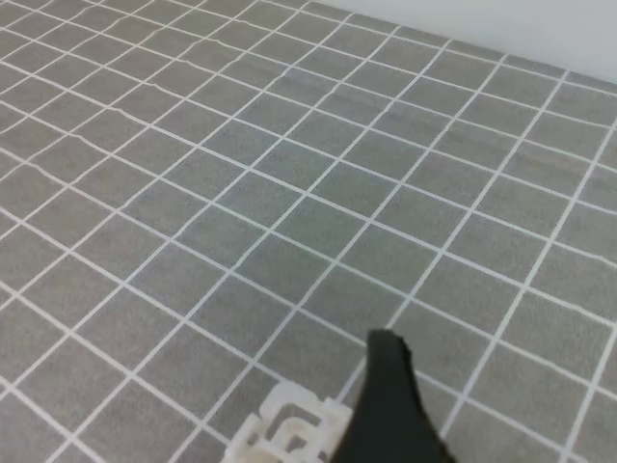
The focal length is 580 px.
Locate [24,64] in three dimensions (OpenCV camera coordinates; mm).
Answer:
(-234, -157, 505)

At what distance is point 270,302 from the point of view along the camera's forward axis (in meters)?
0.318

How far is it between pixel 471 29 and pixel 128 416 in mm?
391

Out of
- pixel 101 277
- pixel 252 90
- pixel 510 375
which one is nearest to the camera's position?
pixel 510 375

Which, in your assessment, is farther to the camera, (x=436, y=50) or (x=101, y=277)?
(x=436, y=50)

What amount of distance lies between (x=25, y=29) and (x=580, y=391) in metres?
0.541

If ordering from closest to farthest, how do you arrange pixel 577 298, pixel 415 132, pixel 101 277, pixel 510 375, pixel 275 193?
pixel 510 375 → pixel 577 298 → pixel 101 277 → pixel 275 193 → pixel 415 132

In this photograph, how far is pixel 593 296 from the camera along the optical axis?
0.307m

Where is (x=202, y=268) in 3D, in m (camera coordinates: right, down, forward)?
(-0.055, 0.012, 0.338)

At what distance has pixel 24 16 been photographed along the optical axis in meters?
0.565

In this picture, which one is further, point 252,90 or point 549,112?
point 252,90

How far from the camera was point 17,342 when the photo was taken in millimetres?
312

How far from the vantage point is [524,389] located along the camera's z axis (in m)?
0.276

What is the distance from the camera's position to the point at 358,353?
293 millimetres

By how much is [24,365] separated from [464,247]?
0.245 meters

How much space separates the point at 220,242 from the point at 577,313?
0.653 ft

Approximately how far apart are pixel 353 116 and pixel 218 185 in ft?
0.377

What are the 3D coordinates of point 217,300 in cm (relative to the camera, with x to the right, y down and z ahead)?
(-4.4, 2.9, 32.1)

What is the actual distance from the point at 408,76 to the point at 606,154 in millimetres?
153

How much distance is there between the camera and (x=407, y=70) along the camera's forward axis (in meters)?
0.459

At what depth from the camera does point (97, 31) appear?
0.535 m

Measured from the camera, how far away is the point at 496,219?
34.8cm

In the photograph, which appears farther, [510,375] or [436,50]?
[436,50]
